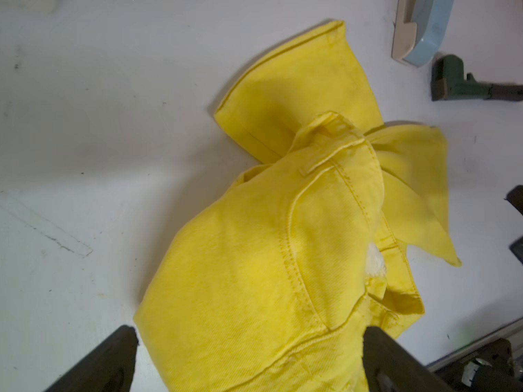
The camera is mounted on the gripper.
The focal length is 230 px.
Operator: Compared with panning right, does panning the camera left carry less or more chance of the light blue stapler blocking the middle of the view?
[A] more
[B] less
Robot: [B]
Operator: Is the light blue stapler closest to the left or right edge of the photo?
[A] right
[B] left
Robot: [A]
